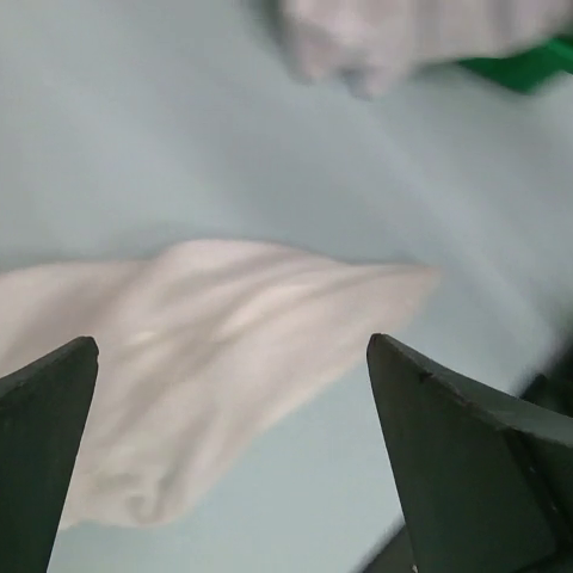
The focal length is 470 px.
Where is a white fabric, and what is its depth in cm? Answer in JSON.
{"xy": [221, 334], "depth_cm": 30.0}
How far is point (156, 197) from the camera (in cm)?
31.9
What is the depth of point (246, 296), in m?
0.312
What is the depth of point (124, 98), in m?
0.328
